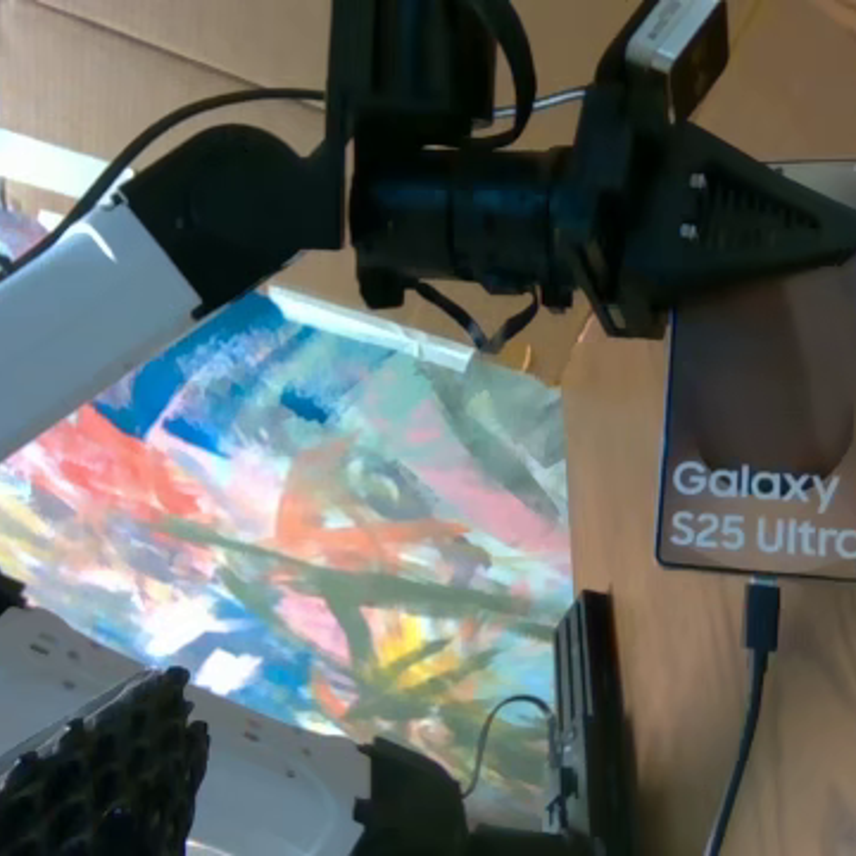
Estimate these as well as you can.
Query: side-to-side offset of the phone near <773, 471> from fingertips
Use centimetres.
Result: Right by 8.1 centimetres
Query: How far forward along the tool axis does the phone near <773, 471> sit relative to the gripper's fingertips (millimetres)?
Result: 171 millimetres
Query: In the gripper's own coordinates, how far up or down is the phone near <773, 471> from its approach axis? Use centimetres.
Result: Down by 5.8 centimetres
